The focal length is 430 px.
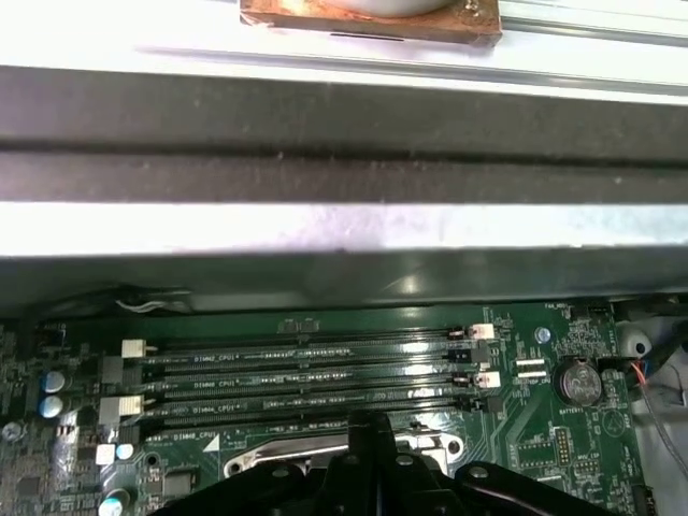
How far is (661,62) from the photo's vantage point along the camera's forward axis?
0.28m

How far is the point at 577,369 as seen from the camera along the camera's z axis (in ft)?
0.66

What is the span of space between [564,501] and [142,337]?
15.7 cm

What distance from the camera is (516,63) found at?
0.27 meters

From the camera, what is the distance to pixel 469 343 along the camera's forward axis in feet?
0.62

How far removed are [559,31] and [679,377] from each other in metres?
0.23

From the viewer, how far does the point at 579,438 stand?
20.0 centimetres

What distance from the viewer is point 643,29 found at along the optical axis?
28.8 cm

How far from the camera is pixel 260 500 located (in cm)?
9.2

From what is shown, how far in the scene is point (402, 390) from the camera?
0.19 meters

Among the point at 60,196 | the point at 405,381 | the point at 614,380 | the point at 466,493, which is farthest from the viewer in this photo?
the point at 614,380

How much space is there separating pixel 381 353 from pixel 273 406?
0.05 m

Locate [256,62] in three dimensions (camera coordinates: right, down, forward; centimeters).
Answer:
(-5.0, -11.4, 24.1)

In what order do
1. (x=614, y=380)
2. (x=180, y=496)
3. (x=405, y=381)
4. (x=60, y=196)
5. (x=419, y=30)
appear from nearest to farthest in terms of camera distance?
(x=60, y=196), (x=180, y=496), (x=405, y=381), (x=614, y=380), (x=419, y=30)

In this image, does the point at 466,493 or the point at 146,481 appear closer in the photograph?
the point at 466,493

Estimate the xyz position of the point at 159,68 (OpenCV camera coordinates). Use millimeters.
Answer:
(-100, -105, 228)

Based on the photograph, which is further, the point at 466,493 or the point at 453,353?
the point at 453,353

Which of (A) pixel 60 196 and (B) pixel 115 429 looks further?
(B) pixel 115 429

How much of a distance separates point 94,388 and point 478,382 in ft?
0.52

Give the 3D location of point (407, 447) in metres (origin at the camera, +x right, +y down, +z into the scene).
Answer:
(0.027, 0.078, 0.179)

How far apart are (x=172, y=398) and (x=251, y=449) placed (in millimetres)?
38

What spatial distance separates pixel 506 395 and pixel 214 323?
0.14 m

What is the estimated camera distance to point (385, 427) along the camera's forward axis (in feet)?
0.45
